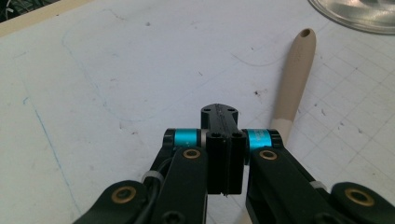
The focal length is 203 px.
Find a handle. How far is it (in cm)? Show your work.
Pixel: (294, 78)
Edge pixels: (283, 71), (307, 78)
Apparent size = √((307 − 283)² + (78 − 71)²) = 25 px
Real size ≈ 2.2 cm
Depth = focal length × real size / apparent size = 203 × 2.2 / 25 = 17.9 cm
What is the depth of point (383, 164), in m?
0.151
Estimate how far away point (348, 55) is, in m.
0.209
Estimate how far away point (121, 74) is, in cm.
20.5
